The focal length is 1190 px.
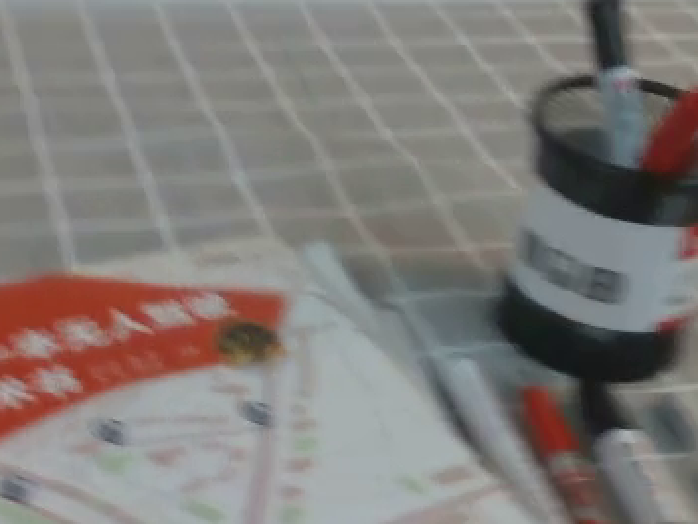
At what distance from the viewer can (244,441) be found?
1.315ft

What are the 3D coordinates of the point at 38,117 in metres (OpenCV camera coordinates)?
(-0.166, -0.077, 0.644)

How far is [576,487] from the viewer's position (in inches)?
17.36

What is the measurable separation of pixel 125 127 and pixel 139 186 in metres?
0.06

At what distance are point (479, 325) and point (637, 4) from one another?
425mm

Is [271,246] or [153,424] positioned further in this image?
[271,246]

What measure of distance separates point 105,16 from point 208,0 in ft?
0.24

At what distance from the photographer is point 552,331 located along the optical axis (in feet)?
1.62

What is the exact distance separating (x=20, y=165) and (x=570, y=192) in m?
0.28

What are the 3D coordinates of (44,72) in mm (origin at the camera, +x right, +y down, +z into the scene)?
(-174, -108, 689)

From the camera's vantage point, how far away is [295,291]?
0.47 m

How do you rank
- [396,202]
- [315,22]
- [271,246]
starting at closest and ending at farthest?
1. [271,246]
2. [396,202]
3. [315,22]

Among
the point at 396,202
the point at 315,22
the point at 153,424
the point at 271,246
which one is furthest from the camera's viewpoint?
the point at 315,22

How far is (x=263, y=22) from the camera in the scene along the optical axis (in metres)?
0.78

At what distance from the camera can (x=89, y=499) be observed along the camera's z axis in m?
0.37

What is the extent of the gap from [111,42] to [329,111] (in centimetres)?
14.6

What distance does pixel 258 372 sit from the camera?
1.417 feet

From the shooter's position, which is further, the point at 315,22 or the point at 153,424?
the point at 315,22

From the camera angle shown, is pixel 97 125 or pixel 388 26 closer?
pixel 97 125

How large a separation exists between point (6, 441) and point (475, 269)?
0.823ft

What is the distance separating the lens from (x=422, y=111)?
0.70 meters

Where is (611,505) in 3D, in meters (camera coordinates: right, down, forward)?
(0.097, 0.090, 0.442)

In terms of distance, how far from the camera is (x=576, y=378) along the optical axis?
499mm
